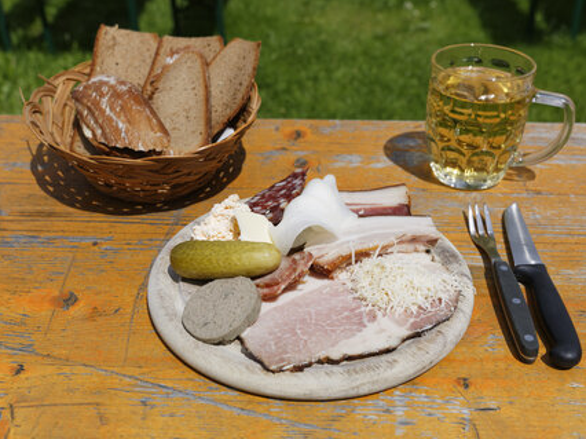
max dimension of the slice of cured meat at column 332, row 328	7in
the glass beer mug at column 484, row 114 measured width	6in
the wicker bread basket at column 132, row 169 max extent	9in
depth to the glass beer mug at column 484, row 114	35in
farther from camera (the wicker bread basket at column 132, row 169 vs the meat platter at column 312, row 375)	The wicker bread basket
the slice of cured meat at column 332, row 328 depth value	28in
